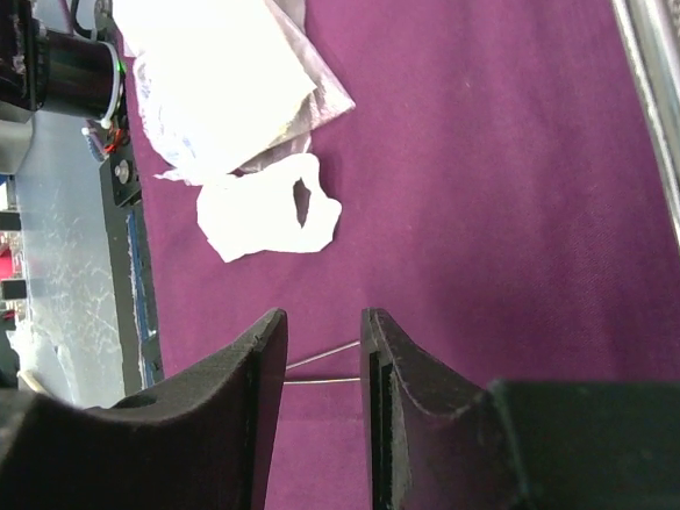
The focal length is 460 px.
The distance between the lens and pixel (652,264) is 12.6 centimeters.
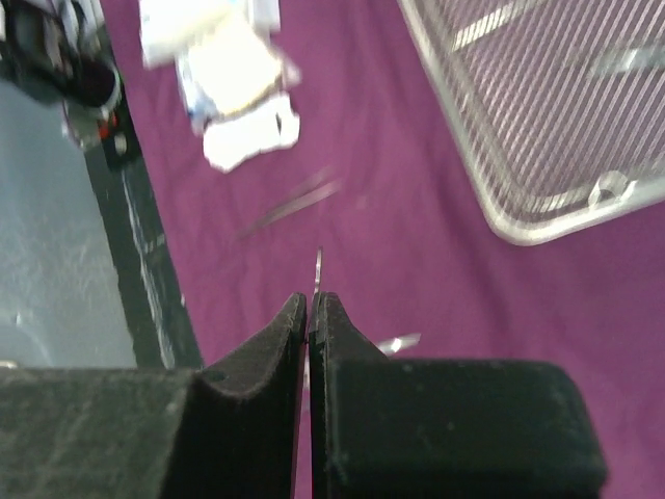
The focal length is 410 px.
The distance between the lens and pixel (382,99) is 36.2 centimeters.
